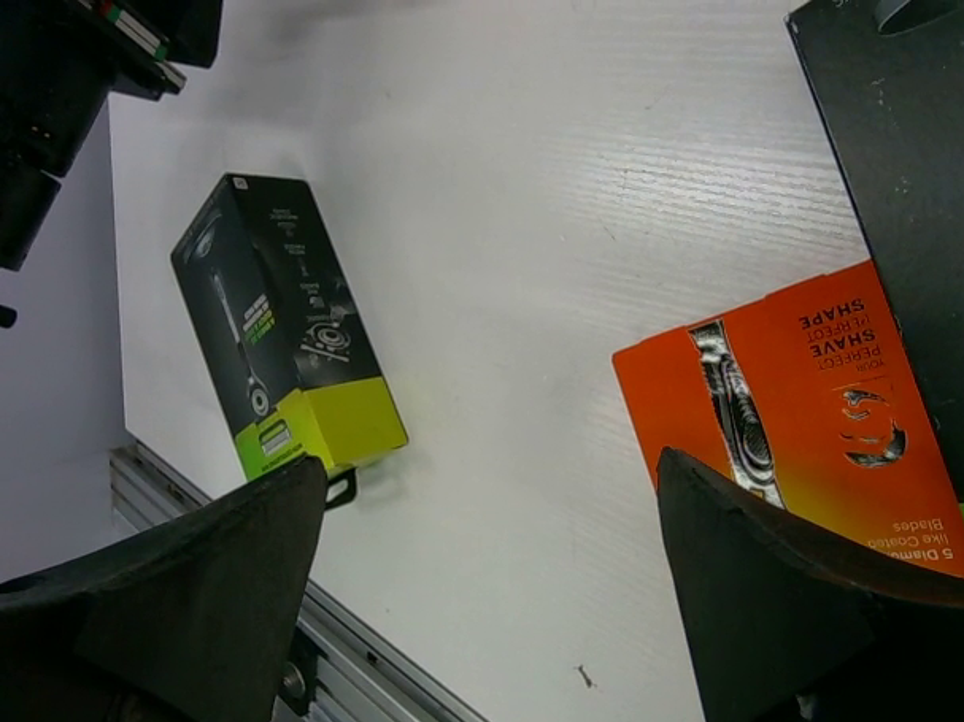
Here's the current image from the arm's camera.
1. If a printed copy of the photo were rotated by 180 degrees twice, where would the orange cardboard Gillette razor box @ (788, 392) be, right or left?
right
2. Which half of the picture (left or right) would you mask so that the black-and-lime-green razor box @ (302, 389) disappears?
left
3. Right or left: which direction should I push the black-and-lime-green razor box @ (302, 389) to close its gap with the photo's centre line?
right
4. If you stood opposite the camera facing the lens, which side is the orange cardboard Gillette razor box @ (788, 392) on, right or left?
left
